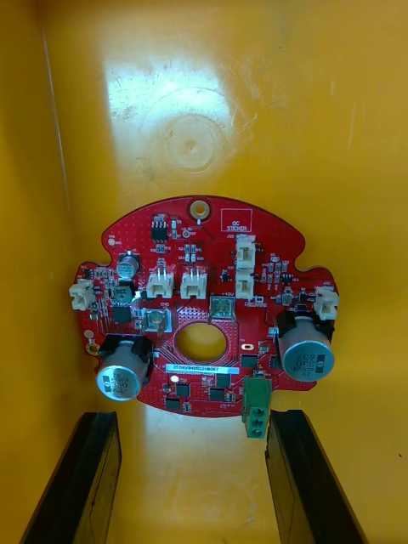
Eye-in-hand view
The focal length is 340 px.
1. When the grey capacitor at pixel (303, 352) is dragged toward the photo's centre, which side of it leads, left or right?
left
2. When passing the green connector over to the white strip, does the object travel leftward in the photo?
yes
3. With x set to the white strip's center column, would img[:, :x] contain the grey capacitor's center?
no
